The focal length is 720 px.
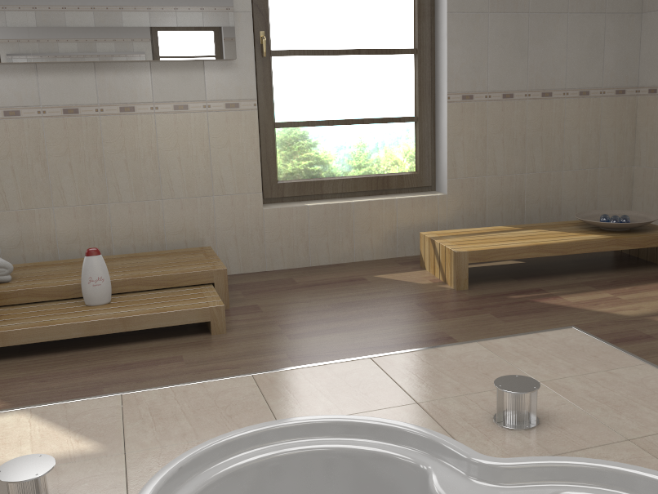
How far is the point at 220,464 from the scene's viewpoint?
2293mm

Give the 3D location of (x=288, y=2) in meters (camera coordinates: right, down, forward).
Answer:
(-0.25, -1.52, 4.52)

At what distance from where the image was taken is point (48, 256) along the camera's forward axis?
4.22 m

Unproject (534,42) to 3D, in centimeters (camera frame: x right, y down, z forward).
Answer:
(138, -137, 485)

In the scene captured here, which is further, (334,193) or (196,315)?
(334,193)

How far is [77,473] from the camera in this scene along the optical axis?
218 centimetres

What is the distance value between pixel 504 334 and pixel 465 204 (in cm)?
182

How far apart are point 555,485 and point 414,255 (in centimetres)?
288

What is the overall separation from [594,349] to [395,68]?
2508 millimetres

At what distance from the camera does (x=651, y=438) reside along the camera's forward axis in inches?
87.9

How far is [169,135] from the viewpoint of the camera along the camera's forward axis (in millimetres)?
4284

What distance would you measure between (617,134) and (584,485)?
3706mm

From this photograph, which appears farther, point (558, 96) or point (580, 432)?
point (558, 96)

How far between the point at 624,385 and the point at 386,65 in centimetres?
283

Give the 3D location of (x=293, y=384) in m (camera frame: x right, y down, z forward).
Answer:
(-0.14, 0.53, 2.78)

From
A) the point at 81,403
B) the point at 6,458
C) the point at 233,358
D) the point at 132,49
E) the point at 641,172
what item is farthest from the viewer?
the point at 641,172

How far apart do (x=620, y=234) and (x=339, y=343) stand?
6.66 feet

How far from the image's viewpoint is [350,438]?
242 centimetres

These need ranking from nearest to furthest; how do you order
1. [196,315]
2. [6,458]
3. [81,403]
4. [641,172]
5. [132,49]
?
[6,458], [81,403], [196,315], [132,49], [641,172]

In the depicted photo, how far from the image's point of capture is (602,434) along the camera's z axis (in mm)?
2275

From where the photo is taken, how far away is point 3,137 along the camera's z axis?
403 centimetres

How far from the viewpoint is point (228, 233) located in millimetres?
4492

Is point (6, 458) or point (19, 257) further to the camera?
point (19, 257)
